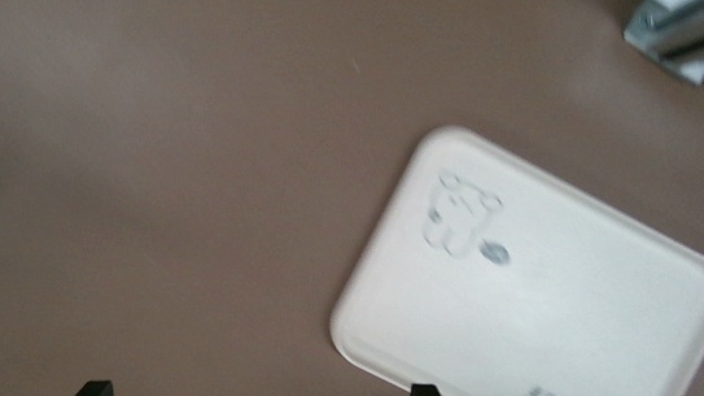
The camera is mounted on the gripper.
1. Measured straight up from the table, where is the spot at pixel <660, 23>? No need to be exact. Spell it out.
nineteen millimetres
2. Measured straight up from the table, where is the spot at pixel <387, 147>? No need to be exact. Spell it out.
zero millimetres
